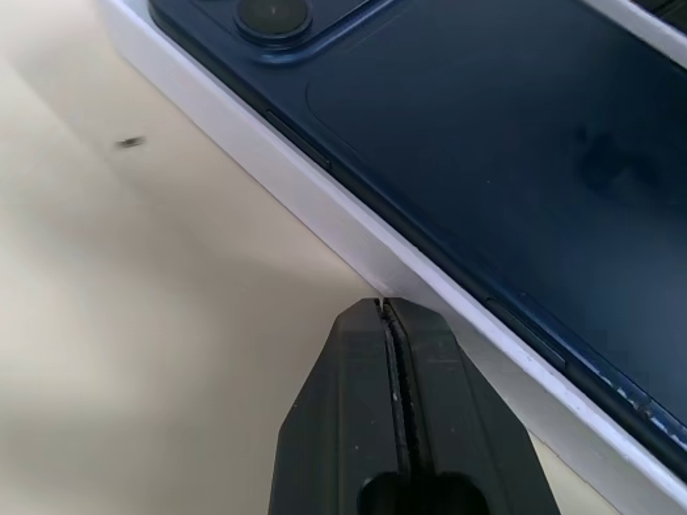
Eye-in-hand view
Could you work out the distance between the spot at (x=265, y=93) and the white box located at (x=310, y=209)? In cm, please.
2.3 cm

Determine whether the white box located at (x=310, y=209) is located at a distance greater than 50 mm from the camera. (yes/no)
yes

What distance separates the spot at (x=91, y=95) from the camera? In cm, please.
12.0 cm

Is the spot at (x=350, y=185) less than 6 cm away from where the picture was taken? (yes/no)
no

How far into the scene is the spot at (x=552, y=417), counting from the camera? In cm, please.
8.6 cm

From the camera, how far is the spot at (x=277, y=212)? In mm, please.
112 mm

